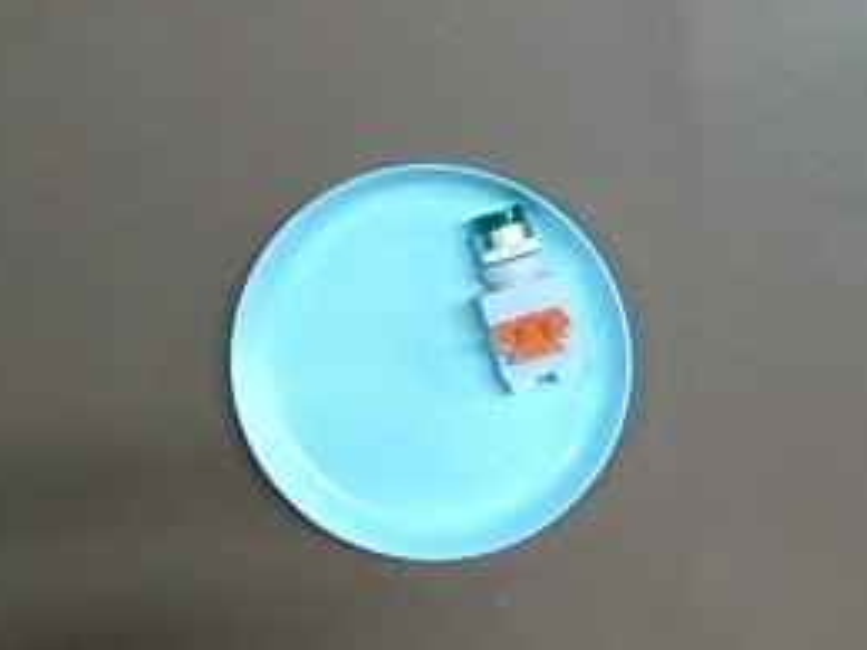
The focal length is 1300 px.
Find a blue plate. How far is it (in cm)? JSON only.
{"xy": [386, 427], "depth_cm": 61.1}
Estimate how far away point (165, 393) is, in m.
0.613
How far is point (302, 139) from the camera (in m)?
0.600
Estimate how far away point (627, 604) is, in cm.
62.5
